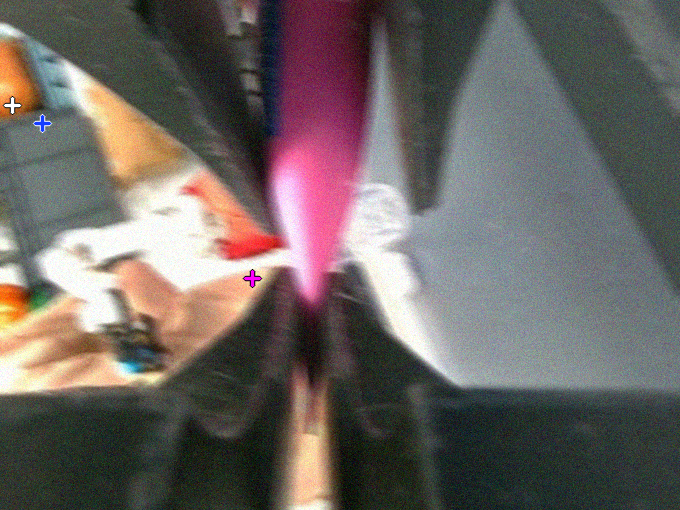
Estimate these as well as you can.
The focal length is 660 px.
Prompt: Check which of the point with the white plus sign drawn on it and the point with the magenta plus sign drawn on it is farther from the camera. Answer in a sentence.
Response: I'd go with the point with the white plus sign drawn on it.

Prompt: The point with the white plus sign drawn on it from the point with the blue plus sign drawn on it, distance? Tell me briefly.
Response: Around 21.5 cm, point to point.

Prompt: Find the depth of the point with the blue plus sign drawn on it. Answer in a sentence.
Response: The point with the blue plus sign drawn on it sits about 230.7 cm away.

